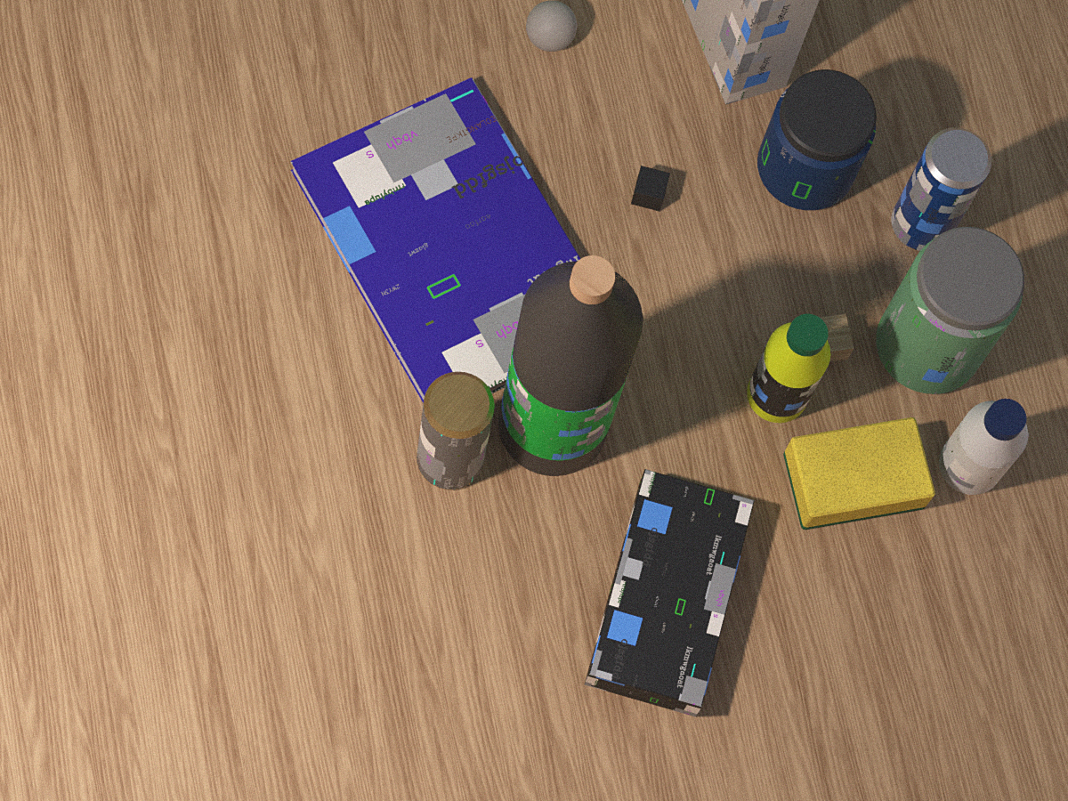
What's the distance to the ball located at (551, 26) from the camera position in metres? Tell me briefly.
Around 2.13 m.
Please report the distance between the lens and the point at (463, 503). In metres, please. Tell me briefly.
2.02 m, roughly.
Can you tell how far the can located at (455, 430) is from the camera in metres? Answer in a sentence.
The depth is 1.90 m.
